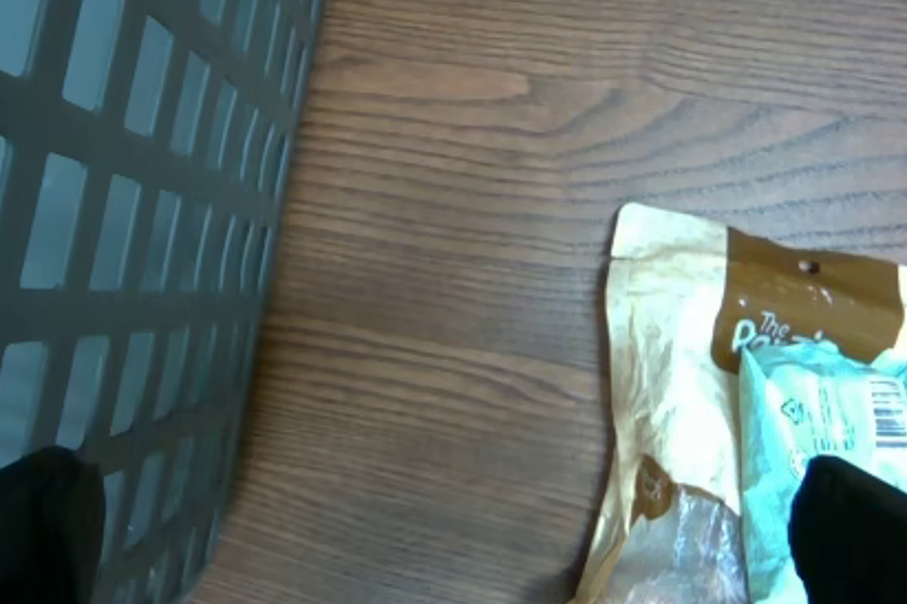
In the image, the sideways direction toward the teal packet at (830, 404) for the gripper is right.
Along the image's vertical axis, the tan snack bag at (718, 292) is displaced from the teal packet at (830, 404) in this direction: up.
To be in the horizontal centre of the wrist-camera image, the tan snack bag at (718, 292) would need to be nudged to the left.
